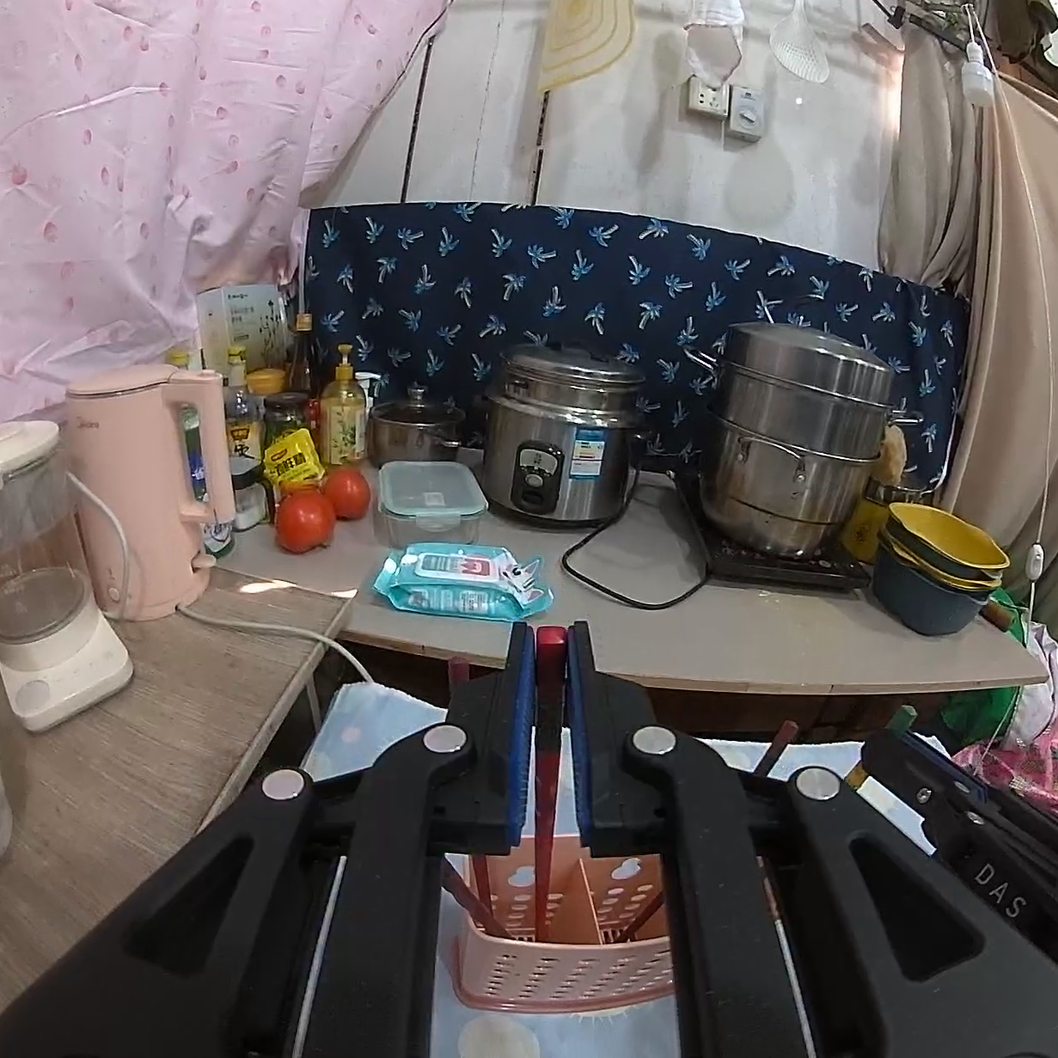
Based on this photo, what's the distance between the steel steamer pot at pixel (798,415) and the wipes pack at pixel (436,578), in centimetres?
roughly 50.9 cm
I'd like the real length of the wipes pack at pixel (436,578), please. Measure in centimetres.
around 20.0 cm
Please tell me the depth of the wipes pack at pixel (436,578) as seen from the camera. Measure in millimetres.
It's roughly 580 mm from the lens.
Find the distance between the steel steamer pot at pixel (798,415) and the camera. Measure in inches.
The depth is 25.6 in.
